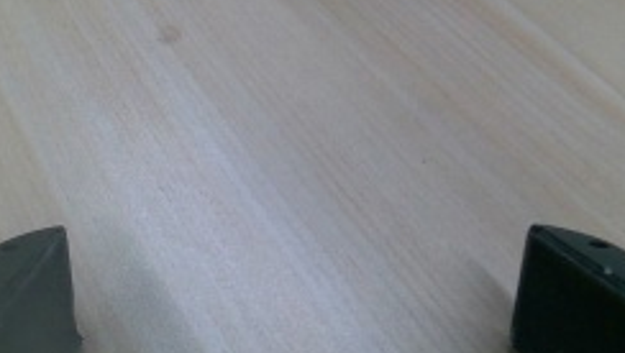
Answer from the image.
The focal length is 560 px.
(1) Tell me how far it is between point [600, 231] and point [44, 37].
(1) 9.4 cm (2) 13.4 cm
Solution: 2
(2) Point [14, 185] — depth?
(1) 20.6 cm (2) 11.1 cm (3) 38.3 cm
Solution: 2
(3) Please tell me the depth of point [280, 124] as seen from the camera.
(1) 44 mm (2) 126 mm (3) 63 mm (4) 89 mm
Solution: 2
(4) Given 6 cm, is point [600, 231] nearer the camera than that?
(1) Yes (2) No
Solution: 2
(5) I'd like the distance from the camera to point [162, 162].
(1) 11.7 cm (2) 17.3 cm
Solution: 1
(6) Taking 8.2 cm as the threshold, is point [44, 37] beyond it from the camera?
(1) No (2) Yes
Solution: 2
